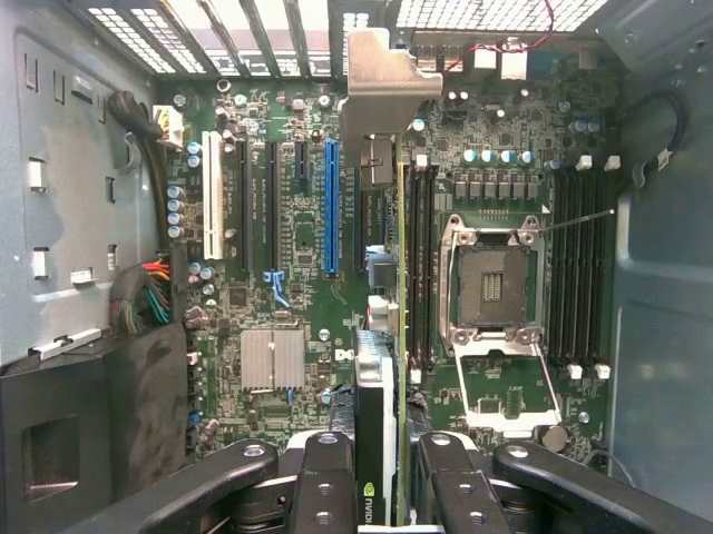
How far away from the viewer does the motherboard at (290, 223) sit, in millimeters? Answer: Around 311mm.
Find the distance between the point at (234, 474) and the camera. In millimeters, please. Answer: Around 90mm.
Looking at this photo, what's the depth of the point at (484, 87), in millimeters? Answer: Around 305mm.
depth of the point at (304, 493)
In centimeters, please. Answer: Around 8.3cm.
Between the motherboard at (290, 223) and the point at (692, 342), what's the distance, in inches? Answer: Around 10.2in.
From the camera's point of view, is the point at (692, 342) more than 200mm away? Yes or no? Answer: Yes.
